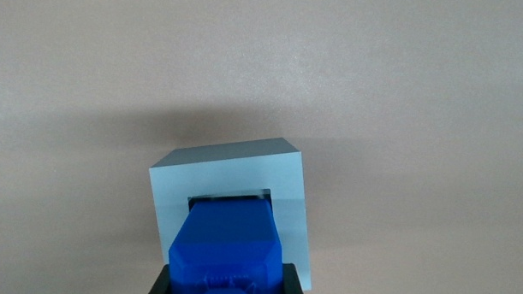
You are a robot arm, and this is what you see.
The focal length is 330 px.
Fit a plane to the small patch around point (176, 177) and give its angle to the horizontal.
~1°
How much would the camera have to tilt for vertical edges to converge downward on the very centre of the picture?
~7°
